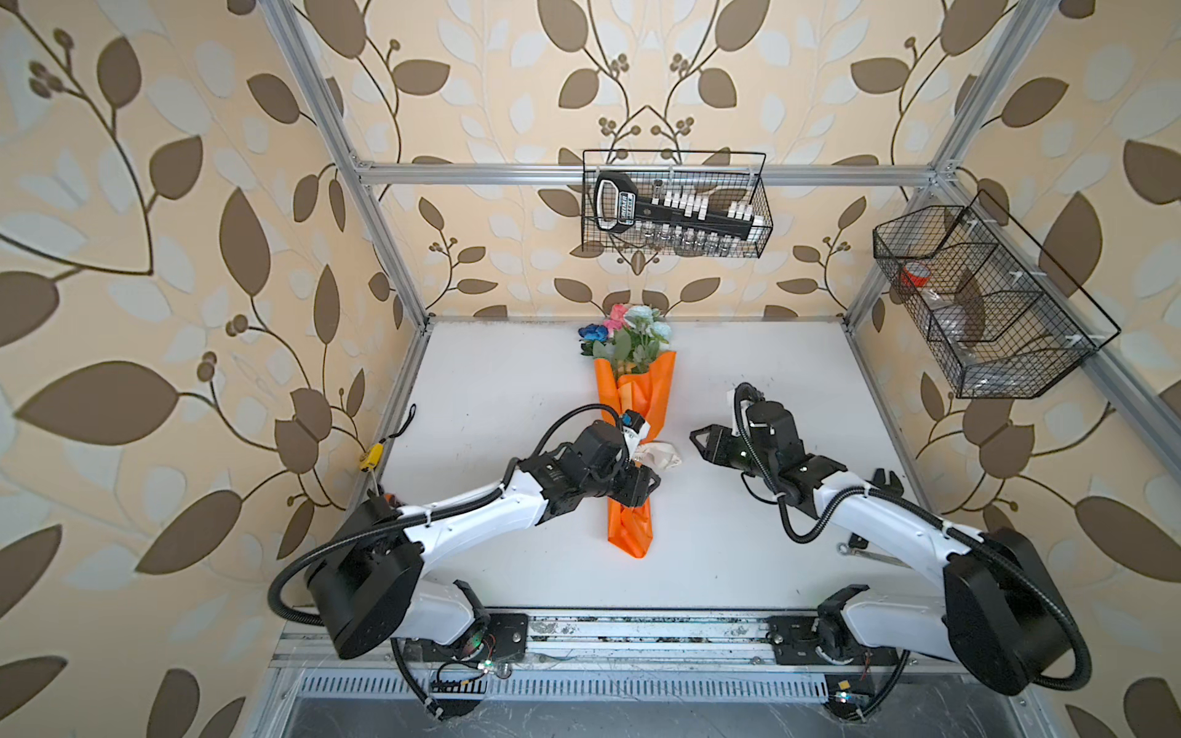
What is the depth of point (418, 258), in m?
1.131
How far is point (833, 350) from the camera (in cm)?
119.6
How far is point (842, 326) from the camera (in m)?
1.235
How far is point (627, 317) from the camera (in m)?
1.159
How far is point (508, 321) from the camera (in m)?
1.239
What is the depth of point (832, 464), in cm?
63.3
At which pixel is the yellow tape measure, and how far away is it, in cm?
(371, 460), 97.5 cm
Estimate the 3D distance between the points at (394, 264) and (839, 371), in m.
1.140
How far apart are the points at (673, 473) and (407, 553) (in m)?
0.603
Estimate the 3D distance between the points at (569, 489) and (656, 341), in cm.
60.7
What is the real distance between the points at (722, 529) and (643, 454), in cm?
20.7
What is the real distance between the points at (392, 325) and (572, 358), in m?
0.477
